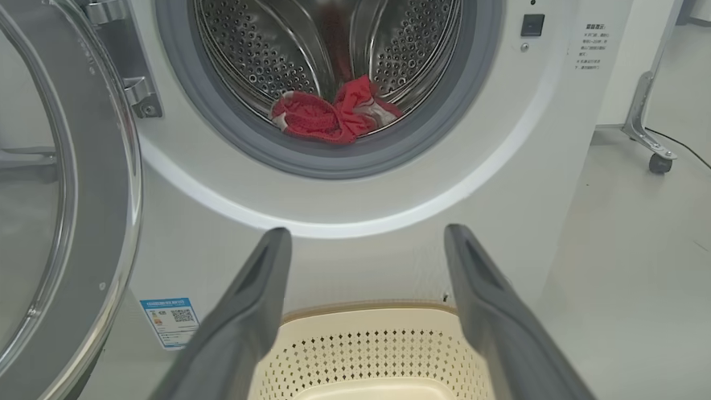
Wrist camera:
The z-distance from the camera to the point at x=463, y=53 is 37.3 cm.
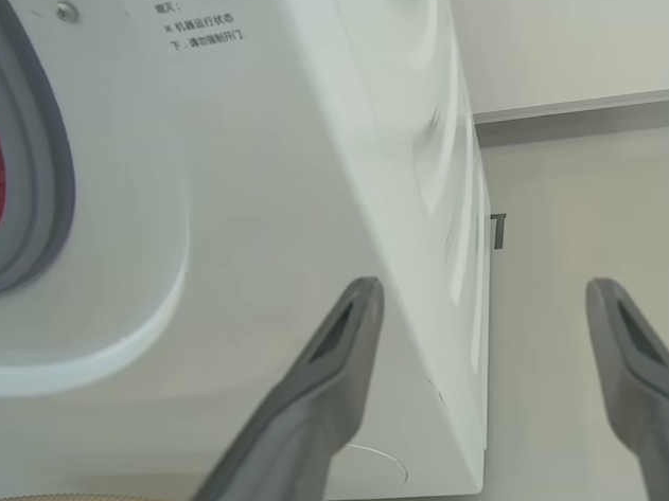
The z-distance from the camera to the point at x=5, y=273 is 34.8 cm.
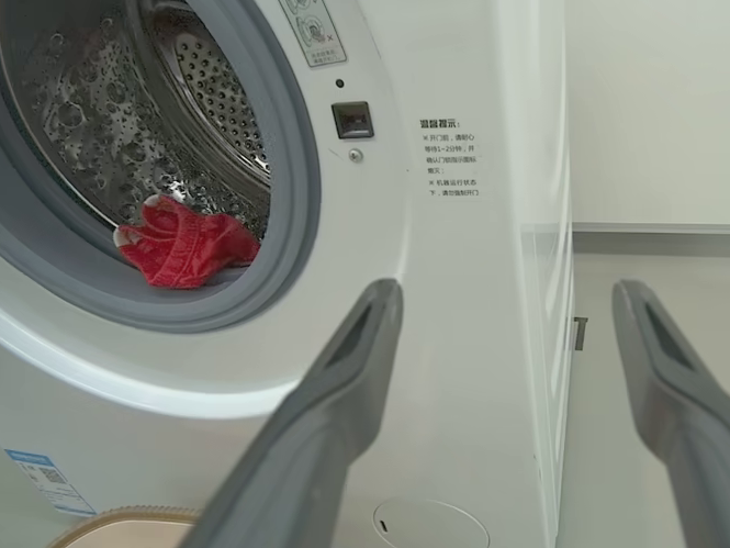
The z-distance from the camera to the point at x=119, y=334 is 48.9 cm.
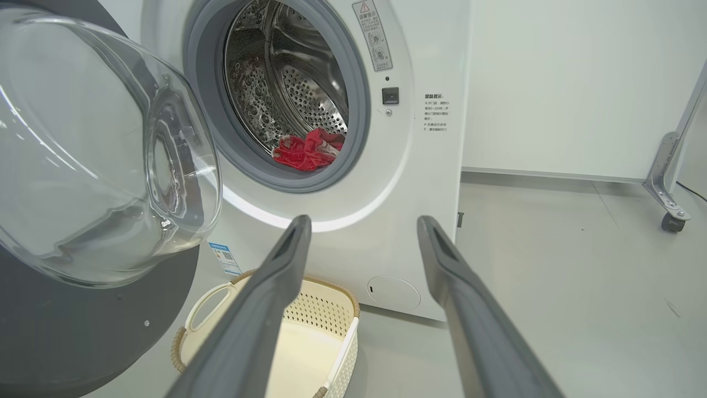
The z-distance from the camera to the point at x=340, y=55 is 33.1 cm.
